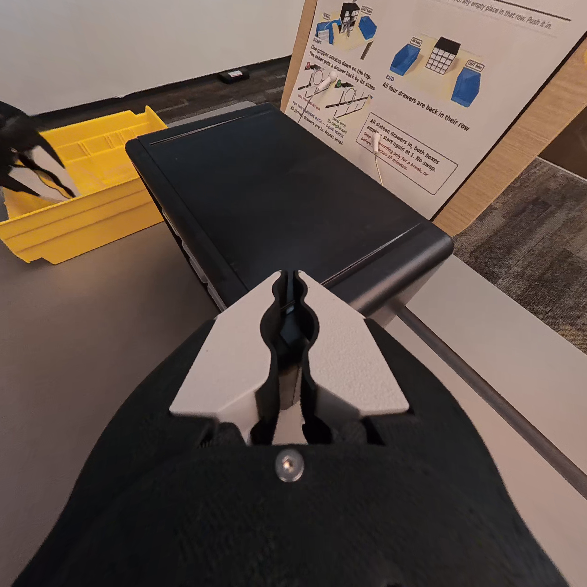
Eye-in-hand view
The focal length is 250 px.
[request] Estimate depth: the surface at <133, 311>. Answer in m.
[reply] 0.375 m
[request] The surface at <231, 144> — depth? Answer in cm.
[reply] 23.1 cm
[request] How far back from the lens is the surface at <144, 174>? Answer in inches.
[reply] 8.2 in
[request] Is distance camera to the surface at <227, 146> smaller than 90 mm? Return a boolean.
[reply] false
